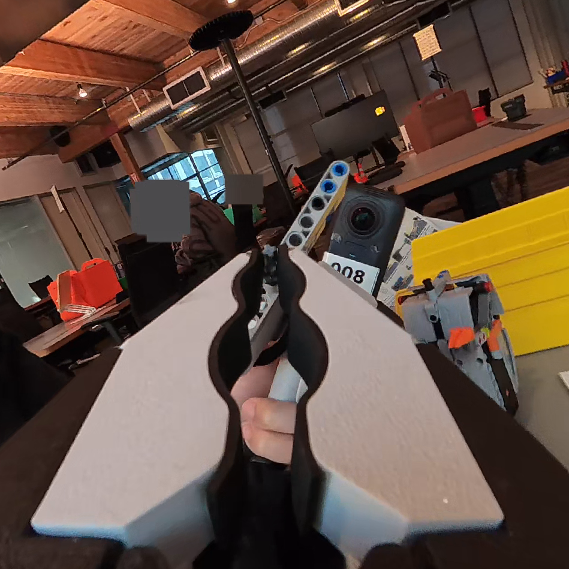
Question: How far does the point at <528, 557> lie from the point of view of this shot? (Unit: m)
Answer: 0.060

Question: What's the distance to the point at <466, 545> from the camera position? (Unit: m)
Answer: 0.062

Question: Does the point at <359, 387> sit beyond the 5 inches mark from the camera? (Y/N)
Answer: N

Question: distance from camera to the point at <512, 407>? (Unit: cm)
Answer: 38.6

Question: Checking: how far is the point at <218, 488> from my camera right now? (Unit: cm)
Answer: 7.0

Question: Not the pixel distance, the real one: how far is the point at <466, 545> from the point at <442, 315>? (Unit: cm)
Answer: 32.8

